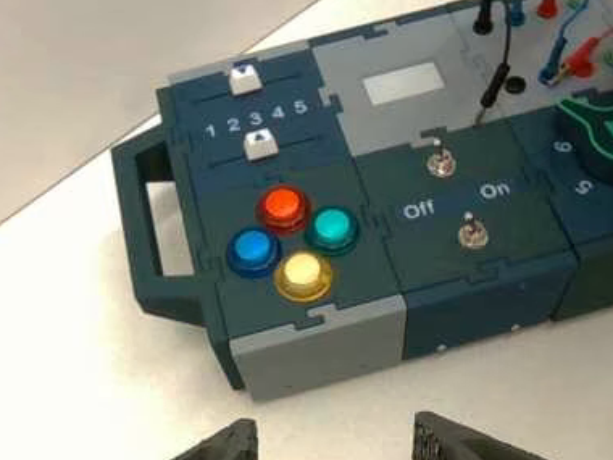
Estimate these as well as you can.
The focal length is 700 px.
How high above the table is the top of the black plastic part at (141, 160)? Approximately 0.086 metres.
